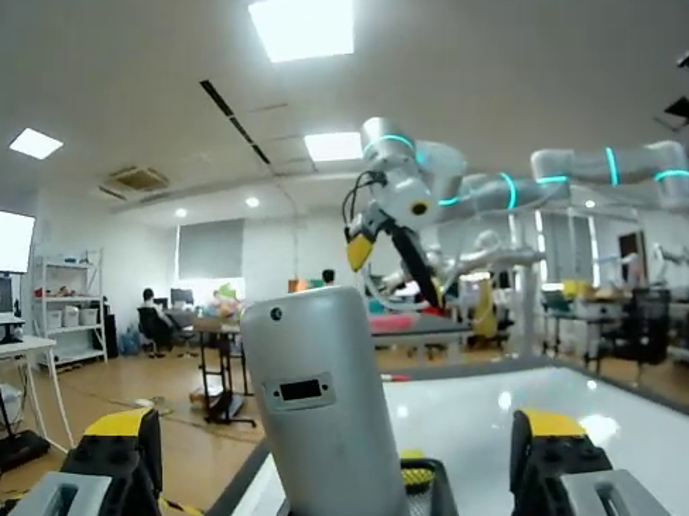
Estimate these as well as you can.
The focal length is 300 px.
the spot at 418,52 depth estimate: 1794 millimeters
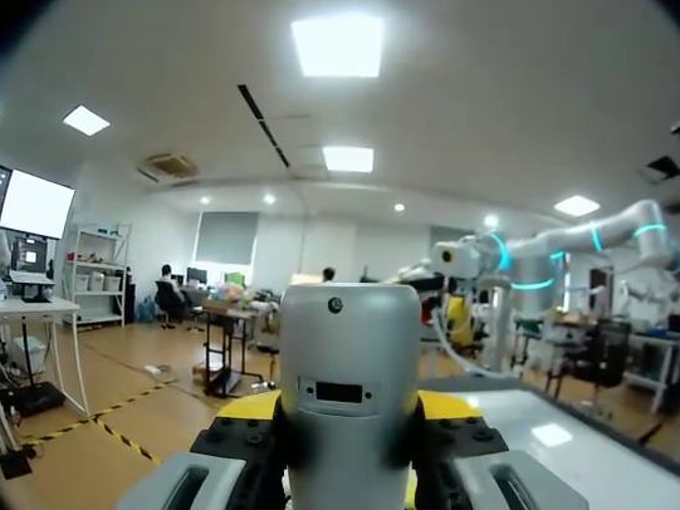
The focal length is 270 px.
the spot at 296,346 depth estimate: 79 millimeters
